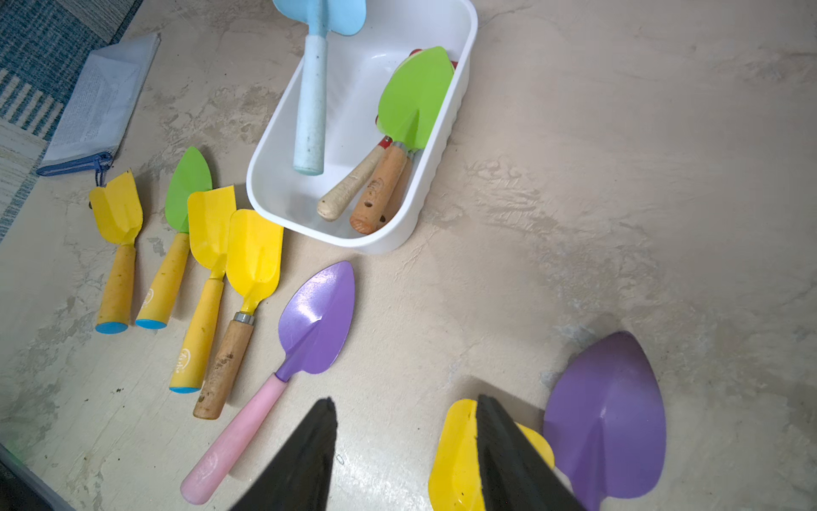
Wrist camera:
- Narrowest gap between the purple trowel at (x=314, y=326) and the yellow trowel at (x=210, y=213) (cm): 4.5 centimetres
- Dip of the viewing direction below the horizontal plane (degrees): 69 deg
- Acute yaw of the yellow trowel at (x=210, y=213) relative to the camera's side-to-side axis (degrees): 86 deg
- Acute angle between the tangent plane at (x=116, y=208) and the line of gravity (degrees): 78 deg
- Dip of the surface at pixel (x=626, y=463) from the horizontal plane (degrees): 15 deg
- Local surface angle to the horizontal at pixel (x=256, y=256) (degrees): 12 deg
